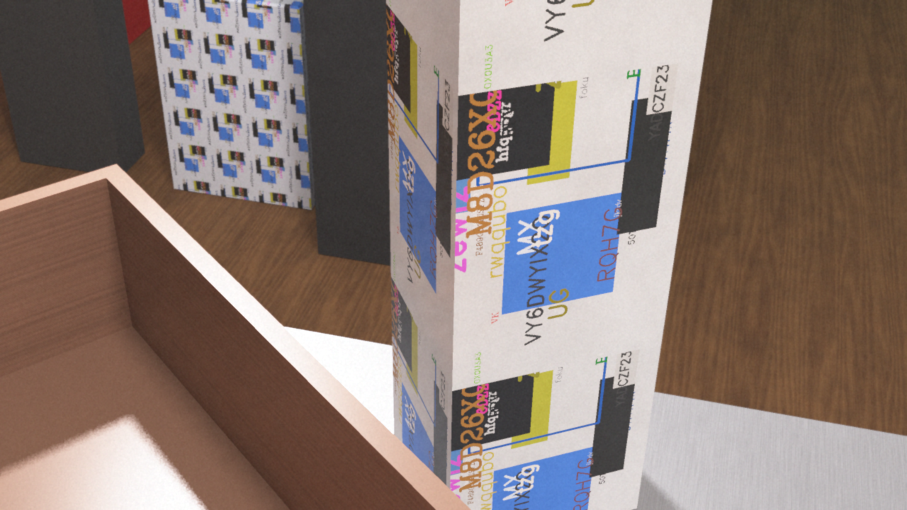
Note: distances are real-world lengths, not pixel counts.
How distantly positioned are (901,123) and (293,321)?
1485 millimetres

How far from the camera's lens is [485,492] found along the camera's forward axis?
0.384 meters

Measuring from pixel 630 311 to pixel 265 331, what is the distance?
0.115m

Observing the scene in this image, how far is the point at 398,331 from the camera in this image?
40.6 centimetres

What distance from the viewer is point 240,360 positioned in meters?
0.398

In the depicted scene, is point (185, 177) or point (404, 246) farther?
point (185, 177)

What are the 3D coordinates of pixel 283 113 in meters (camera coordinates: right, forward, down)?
(-0.317, 2.195, -0.263)

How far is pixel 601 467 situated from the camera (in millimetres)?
396

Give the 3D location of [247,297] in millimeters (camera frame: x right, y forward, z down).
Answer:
(-68, 390, 14)

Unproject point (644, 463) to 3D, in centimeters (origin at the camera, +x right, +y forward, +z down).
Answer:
(7.0, 43.5, 7.7)

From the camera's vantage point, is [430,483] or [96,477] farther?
[96,477]

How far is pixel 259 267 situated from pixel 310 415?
1.808 m

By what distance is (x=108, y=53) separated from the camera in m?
2.263

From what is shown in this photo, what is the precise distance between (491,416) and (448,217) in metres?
0.074

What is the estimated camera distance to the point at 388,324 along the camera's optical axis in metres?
2.012

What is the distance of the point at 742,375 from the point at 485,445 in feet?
5.307

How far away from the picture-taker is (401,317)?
0.398 meters

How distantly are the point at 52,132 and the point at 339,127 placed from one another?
0.712 meters

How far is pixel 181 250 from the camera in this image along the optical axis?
41.2cm

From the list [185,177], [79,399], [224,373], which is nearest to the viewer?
[224,373]

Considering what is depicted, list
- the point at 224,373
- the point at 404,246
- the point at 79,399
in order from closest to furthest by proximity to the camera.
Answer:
1. the point at 404,246
2. the point at 224,373
3. the point at 79,399

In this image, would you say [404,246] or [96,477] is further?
[96,477]

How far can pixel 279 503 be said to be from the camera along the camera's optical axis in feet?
1.350
